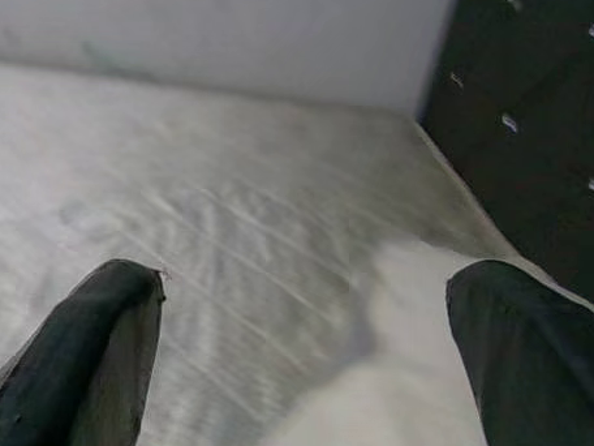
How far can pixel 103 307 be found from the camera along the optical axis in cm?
7.4

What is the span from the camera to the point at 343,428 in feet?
1.25

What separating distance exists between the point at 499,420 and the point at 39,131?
103.7cm

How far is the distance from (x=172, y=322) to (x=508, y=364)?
1.905ft

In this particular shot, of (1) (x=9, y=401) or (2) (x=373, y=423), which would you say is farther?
(2) (x=373, y=423)

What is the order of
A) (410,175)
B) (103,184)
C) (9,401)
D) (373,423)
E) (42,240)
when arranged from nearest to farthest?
1. (9,401)
2. (373,423)
3. (42,240)
4. (103,184)
5. (410,175)

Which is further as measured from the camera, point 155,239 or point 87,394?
point 155,239

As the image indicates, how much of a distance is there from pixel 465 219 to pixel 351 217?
0.22 metres

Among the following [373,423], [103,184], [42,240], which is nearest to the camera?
[373,423]

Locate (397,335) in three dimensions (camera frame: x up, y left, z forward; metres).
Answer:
(-0.100, -0.088, 0.470)

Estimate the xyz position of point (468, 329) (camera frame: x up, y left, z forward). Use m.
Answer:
(-0.020, -0.032, 0.101)

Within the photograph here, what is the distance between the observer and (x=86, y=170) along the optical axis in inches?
34.76

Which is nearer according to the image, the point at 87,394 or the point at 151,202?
the point at 87,394

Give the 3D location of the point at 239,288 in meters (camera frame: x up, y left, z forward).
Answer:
(-0.089, 0.078, 0.702)

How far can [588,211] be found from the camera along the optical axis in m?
0.76

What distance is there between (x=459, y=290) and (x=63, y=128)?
1.02 m

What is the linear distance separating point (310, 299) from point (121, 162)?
44.1 cm

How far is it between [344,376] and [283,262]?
0.35m

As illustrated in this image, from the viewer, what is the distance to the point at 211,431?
0.51 meters

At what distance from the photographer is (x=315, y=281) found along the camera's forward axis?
745mm

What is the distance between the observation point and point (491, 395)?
9.0cm

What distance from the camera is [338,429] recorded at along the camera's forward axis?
38.1 cm

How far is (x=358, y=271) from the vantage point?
782 millimetres
